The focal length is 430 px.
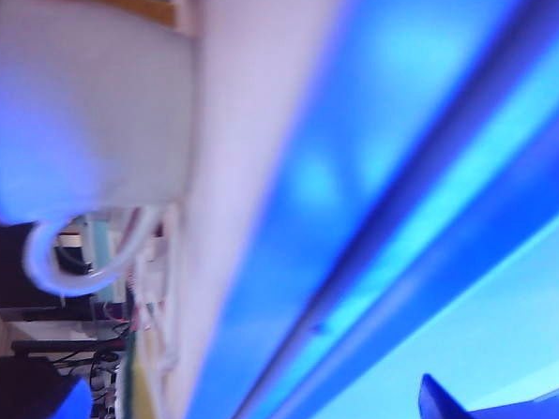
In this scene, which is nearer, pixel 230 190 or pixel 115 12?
pixel 230 190

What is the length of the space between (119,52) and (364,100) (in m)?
0.14

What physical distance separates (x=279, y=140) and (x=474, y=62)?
3.4 centimetres

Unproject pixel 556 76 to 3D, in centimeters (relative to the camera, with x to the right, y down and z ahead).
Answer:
(4.5, -2.1, 6.8)

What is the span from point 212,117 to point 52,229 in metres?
0.11

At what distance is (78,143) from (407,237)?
0.14 metres

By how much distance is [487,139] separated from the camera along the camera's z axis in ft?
0.25

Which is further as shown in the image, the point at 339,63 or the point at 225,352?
the point at 225,352

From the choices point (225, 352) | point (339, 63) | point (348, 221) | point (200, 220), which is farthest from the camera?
point (200, 220)

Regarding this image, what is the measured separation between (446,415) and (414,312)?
0.162 ft

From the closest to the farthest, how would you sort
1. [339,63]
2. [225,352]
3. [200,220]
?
[339,63], [225,352], [200,220]

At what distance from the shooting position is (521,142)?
7.7 centimetres

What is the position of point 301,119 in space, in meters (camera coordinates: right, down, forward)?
(0.004, -0.015, 0.072)

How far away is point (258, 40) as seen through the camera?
0.10m

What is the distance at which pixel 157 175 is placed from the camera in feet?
0.64

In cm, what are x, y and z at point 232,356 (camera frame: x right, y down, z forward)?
(-1.7, 5.2, 15.2)

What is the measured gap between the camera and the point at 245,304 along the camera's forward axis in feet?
0.40

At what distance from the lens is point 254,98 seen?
0.309 ft

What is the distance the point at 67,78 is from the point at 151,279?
22.4cm

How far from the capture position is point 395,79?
0.07 meters

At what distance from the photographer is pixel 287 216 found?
0.305 feet

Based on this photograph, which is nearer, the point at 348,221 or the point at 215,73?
the point at 348,221

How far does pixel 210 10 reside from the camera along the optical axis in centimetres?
16.5
